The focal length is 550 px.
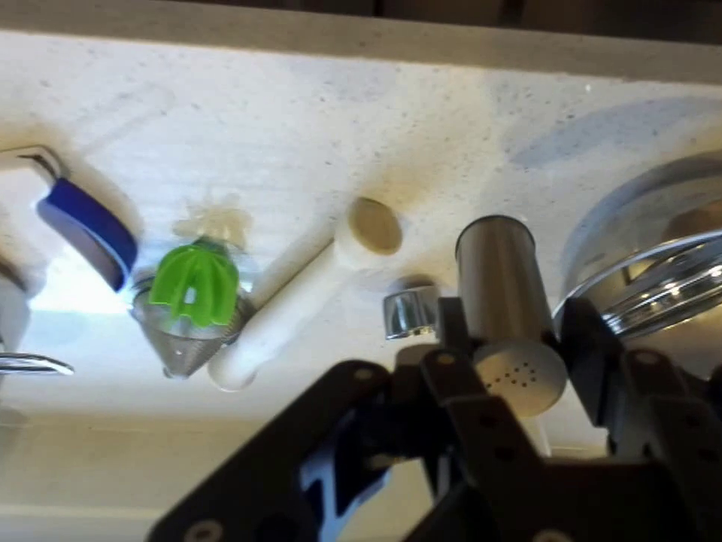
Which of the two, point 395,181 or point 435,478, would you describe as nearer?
point 435,478

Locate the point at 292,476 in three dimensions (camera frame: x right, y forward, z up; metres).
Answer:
(-0.011, 0.090, -0.033)

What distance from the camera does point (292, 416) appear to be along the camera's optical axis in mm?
105

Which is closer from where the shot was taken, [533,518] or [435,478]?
[533,518]

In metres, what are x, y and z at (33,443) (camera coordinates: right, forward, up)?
(-0.429, 0.769, -0.227)

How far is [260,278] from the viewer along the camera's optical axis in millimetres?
451

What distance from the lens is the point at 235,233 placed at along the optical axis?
1.323ft

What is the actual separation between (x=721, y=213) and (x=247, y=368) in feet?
1.276

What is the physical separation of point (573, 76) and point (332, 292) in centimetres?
21.8

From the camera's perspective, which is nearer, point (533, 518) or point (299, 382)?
point (533, 518)

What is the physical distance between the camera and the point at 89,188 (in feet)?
1.226

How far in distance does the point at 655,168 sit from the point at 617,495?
289mm

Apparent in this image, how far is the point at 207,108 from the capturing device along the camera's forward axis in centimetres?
30.9

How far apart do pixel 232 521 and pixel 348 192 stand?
0.289m

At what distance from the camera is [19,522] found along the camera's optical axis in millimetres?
729

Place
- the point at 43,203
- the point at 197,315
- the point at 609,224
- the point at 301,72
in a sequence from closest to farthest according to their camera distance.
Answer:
the point at 301,72 < the point at 609,224 < the point at 43,203 < the point at 197,315

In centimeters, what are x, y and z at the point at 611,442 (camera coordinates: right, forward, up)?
(6.0, 12.7, -4.1)

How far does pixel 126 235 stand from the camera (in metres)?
0.407

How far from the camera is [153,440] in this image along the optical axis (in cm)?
76.3

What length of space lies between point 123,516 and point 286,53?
26.22 inches

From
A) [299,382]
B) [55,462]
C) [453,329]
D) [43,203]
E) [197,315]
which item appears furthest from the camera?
[55,462]

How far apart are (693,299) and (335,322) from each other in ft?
0.954

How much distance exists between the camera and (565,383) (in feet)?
0.521
